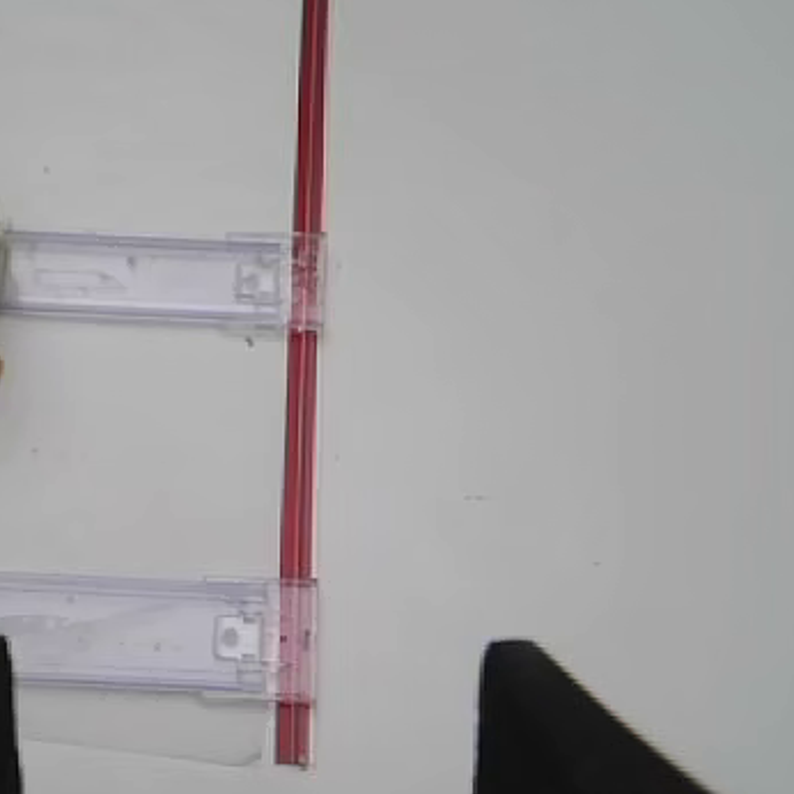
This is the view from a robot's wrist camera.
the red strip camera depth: 36.6 centimeters
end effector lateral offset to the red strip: right: 1.7 centimeters
